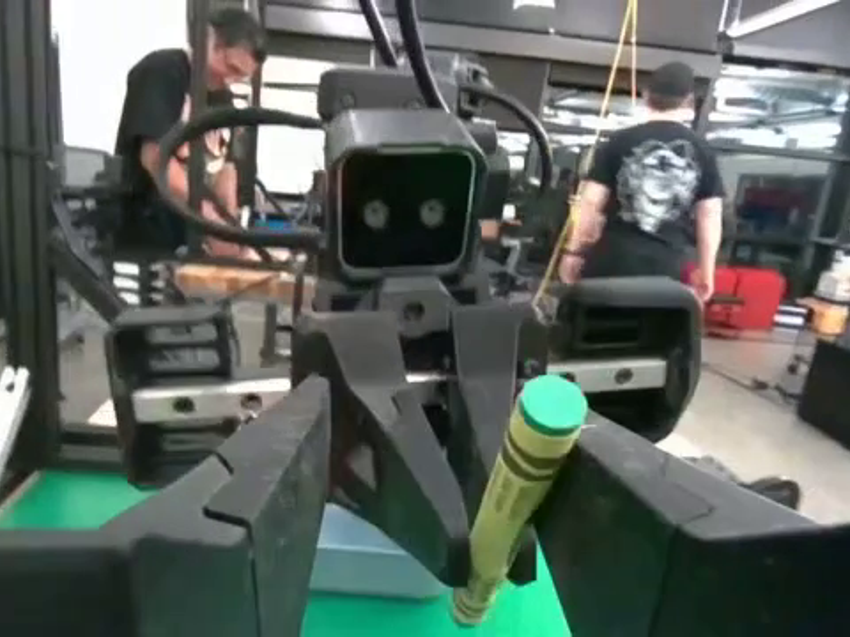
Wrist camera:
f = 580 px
the yellow-green crayon distance from fingertips (cm) ... 3.4
